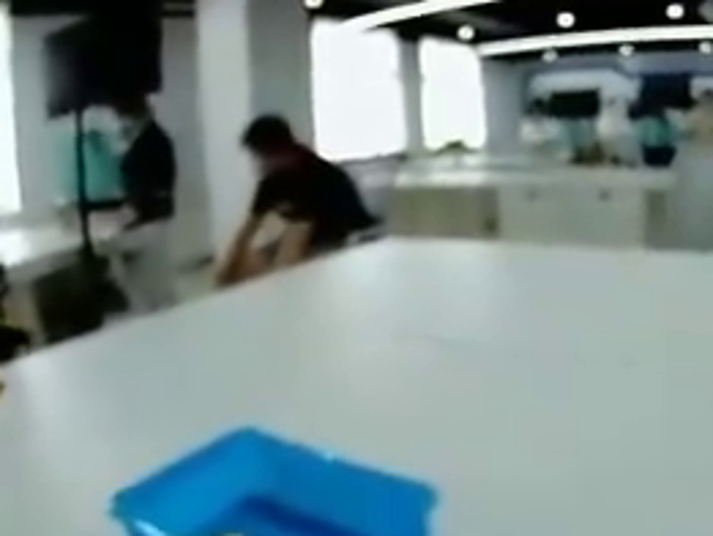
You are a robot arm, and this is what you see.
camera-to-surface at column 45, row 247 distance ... 218cm
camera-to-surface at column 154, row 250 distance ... 243cm
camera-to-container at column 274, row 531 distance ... 35cm
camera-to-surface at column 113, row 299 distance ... 231cm
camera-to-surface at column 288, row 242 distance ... 225cm
